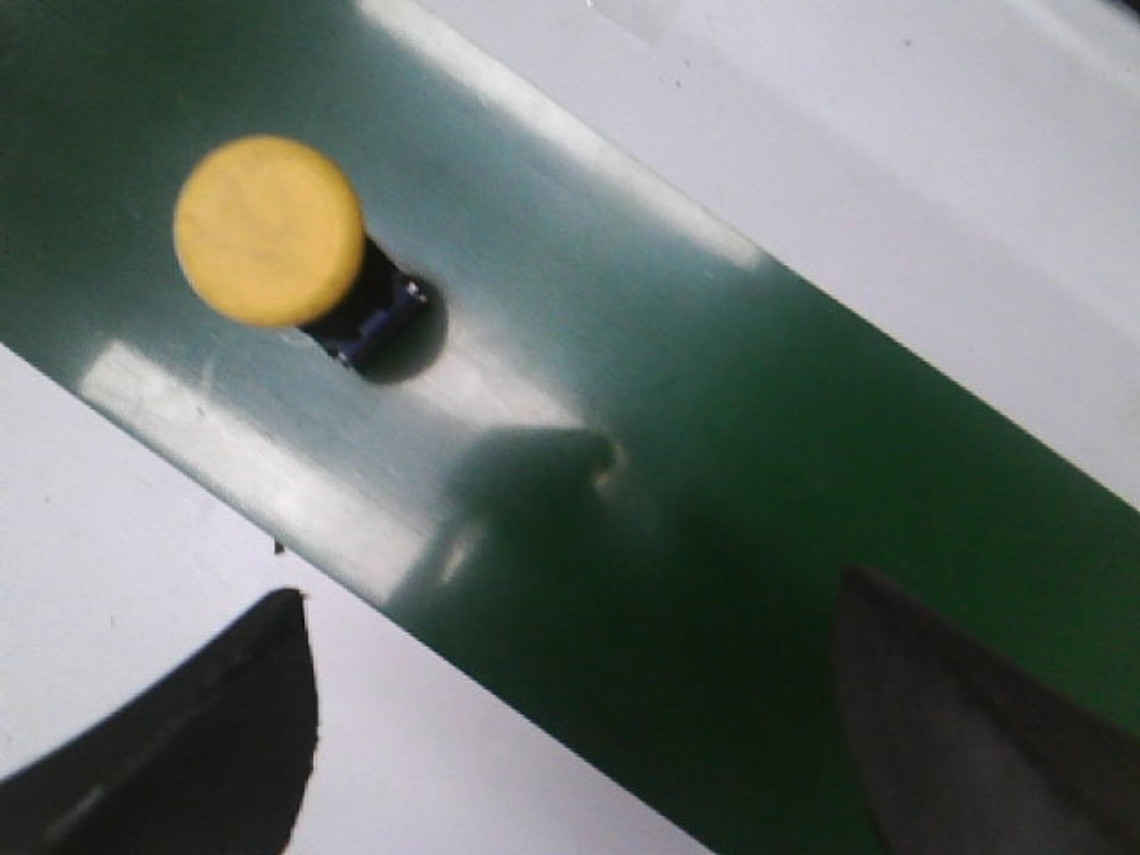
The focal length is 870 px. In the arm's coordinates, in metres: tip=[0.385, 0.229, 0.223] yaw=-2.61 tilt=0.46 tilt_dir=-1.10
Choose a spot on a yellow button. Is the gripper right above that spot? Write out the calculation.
Yellow button: pixel (268, 212)
Spot straight below the gripper: (570, 567)
Offset right in the picture ~ -0.061 m
Offset up in the picture ~ 0.079 m
Picture right, in the arm's axes = (cos(yaw), sin(yaw)) = (cos(-2.61), sin(-2.61)) = (-0.862, -0.507)
Picture up, in the arm's axes = (-sin(yaw), cos(yaw)) = (0.507, -0.862)
Move = offset right * picture right + offset up * picture up = -0.061 * (-0.862, -0.507) + 0.079 * (0.507, -0.862) = (0.093, -0.037) m
New position = tip + move = (0.385, 0.229) + (0.093, -0.037) = (0.478, 0.192) m
Length of the move = sqrt(0.093**2 + (-0.037)**2) = 0.100 m
Lined up (within 0.02 m)? 0.100 >= 0.02, so no
